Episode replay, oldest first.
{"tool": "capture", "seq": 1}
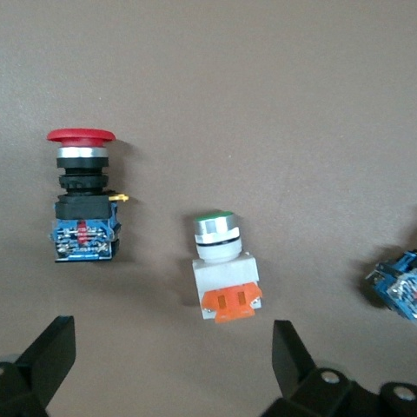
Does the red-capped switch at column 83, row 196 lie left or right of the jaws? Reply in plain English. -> The red-capped switch at column 83, row 196? left.
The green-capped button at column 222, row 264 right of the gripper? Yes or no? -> yes
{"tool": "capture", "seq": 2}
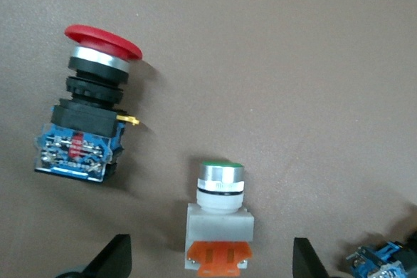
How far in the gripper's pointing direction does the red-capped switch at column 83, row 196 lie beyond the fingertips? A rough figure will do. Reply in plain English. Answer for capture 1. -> 3cm.
